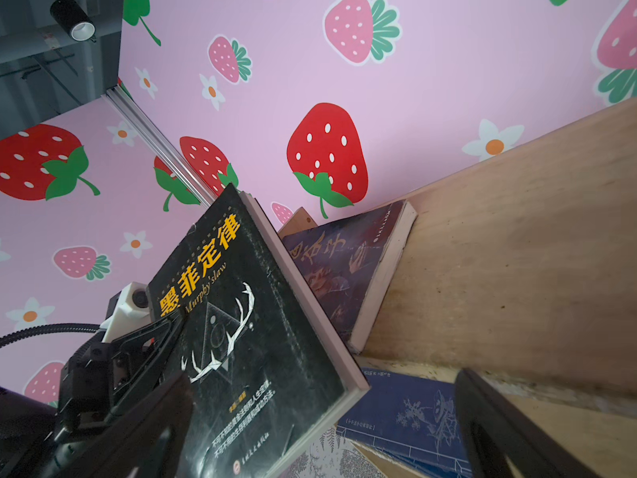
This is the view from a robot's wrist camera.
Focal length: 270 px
After turning the printed photo 180 degrees, which side of the navy book located at x=401, y=419 is the black book located at x=260, y=352 on, left or right? -> Right.
If the navy book located at x=401, y=419 were slid straight toward the black book located at x=260, y=352, would it move right or left across the image? -> Left.
